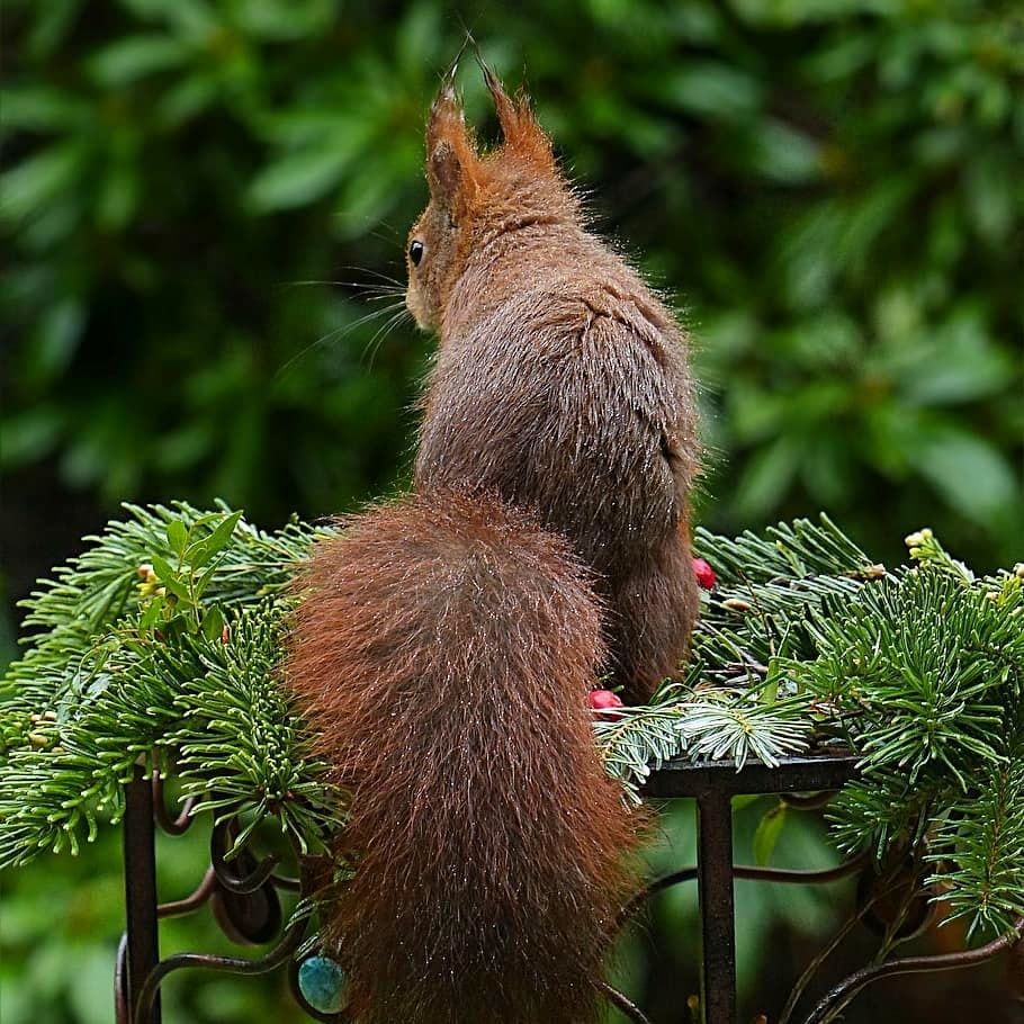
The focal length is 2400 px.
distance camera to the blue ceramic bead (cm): 74
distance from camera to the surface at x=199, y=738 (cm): 73
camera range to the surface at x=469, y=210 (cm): 89
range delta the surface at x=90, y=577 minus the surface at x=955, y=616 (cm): 12
